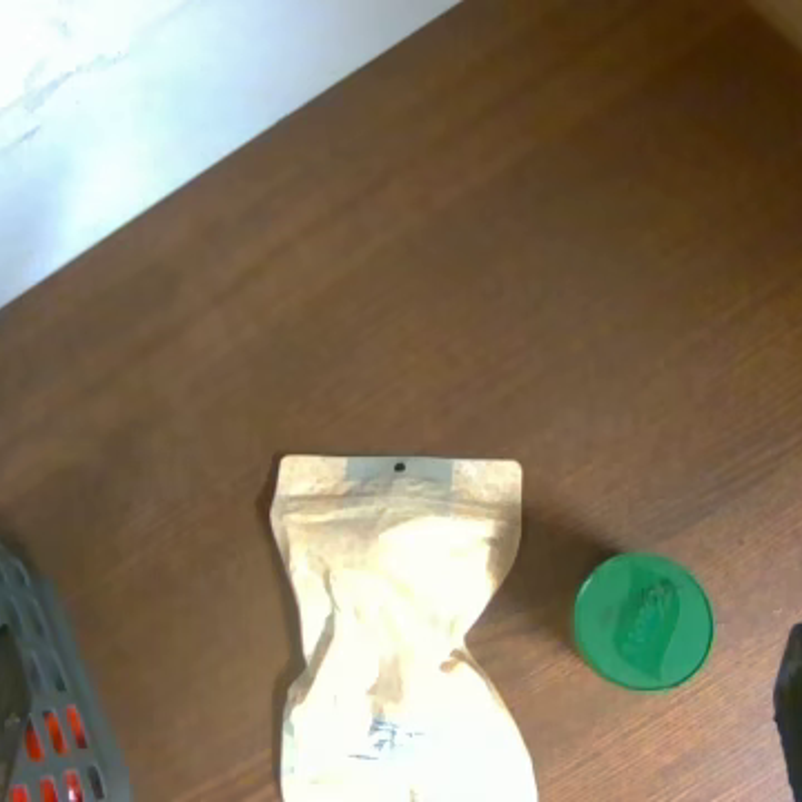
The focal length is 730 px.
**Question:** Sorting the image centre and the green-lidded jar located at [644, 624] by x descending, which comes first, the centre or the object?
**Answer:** the object

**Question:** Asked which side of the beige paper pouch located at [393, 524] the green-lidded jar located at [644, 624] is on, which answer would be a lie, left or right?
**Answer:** left

